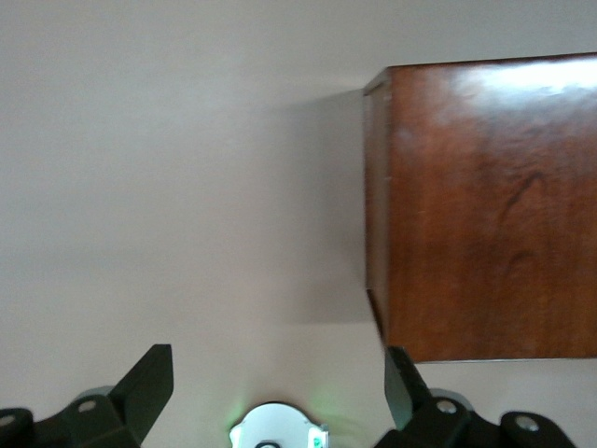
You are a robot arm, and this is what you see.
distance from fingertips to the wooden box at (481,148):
325 mm
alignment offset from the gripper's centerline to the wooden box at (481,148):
right 199 mm; up 126 mm
